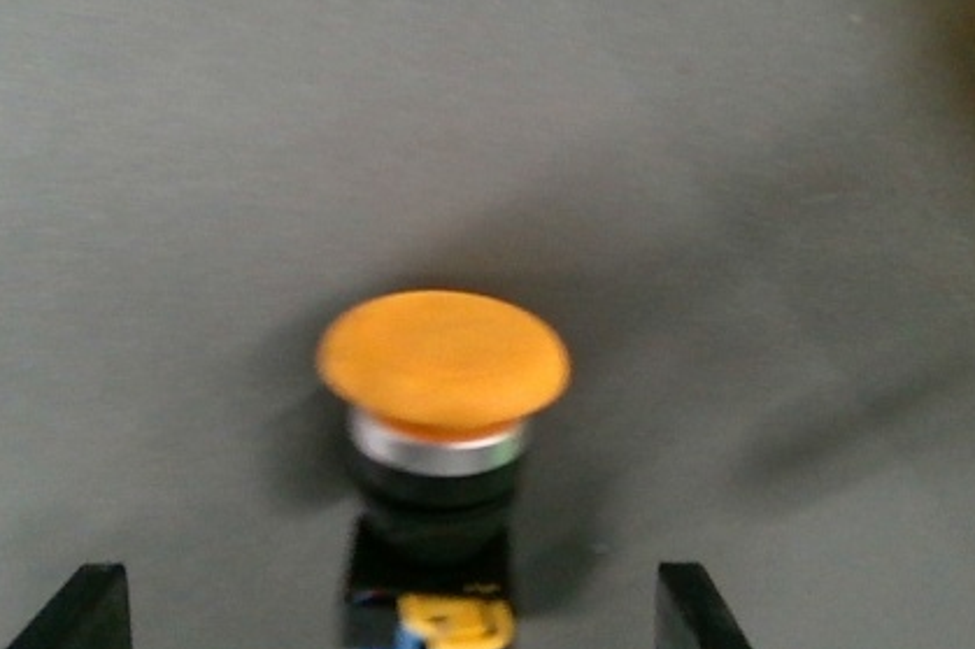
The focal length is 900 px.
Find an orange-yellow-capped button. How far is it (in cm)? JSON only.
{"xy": [452, 366], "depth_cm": 14.0}
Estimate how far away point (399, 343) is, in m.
0.145
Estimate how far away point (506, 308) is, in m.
0.154
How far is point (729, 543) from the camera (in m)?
0.181
